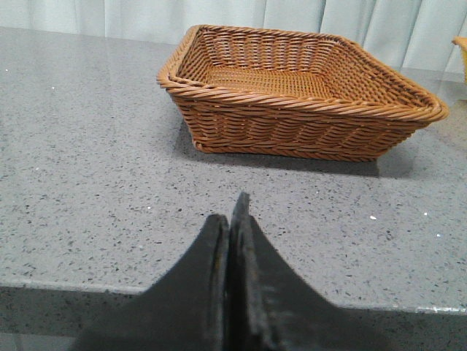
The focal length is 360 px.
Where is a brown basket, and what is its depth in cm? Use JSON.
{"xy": [339, 93], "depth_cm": 47.4}
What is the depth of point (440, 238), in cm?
24.7
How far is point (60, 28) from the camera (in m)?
0.732
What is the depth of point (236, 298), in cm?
8.6
